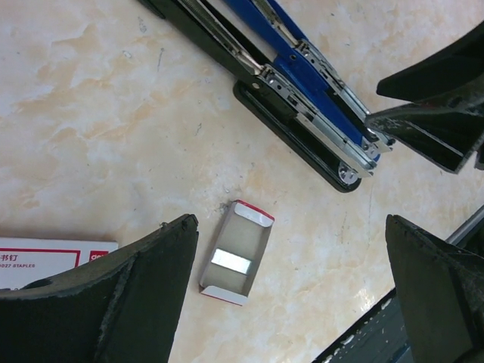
**Question:** camera to the grey staples distance pls
**Answer:** 0.254 m

**Question:** How much left-right adjustment before the fingers are lined up with the white carton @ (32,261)?
**Answer:** 0.142 m left

